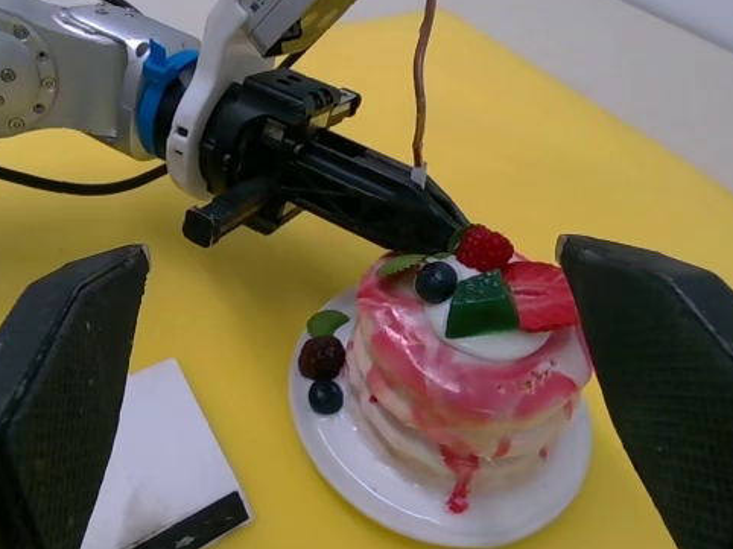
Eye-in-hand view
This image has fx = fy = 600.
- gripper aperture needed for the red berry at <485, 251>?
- I'd put it at 0.018 m.
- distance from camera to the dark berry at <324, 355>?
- It's 0.250 m away.
